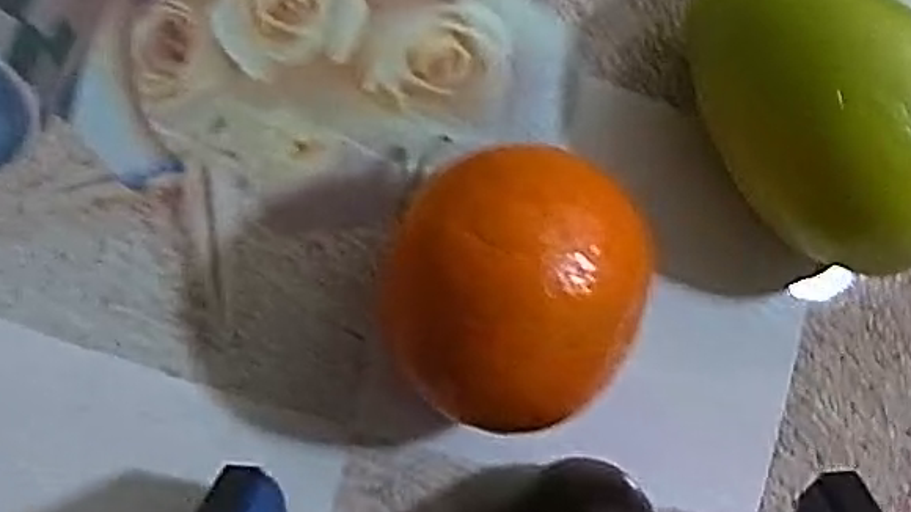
Q1. To correct an aim that landed on the green fruit at (x=844, y=117) when the orange at (x=512, y=294) was the target, which way in the image should it move, right or left?
A1. left

Q2. Which side of the orange at (x=512, y=294) would I tap, right or left as seen in the image, to move it farther from the green fruit at (x=844, y=117)?
A2. right

